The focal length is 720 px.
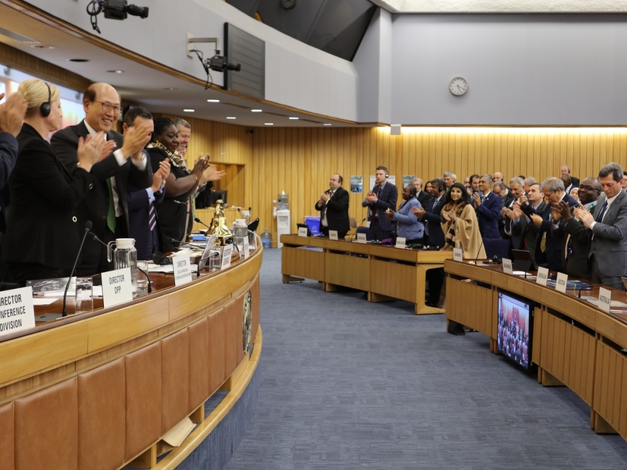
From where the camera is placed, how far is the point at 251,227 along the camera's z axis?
217 inches

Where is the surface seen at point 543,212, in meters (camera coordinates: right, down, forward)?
(2.10, -0.20, 6.50)

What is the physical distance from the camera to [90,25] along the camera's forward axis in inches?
247

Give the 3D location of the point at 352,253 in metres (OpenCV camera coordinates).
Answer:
(0.50, 0.24, 9.22)

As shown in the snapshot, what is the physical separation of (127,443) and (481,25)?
1283cm

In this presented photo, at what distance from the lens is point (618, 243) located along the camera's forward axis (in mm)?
4789

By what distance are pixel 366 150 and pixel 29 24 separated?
31.3 feet

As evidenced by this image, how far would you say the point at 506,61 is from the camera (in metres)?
13.6

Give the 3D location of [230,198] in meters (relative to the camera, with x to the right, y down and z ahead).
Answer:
(-1.77, -0.79, 15.63)

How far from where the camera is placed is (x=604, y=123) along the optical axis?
1351cm

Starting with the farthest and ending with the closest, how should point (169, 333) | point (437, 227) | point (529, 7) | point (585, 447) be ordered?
point (529, 7) > point (437, 227) > point (585, 447) > point (169, 333)

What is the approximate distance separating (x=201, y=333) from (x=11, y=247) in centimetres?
82

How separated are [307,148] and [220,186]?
2107mm

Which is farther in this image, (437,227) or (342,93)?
(342,93)

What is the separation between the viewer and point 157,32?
768 centimetres

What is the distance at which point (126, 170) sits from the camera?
3139mm

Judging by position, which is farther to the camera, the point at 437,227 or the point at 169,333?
the point at 437,227

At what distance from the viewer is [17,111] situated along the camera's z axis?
2205mm

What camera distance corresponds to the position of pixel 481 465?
11.3 feet

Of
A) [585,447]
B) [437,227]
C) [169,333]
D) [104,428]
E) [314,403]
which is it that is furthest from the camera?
[437,227]

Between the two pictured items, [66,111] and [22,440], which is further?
[66,111]

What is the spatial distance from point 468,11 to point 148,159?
38.1 ft

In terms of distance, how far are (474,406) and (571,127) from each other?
1079cm
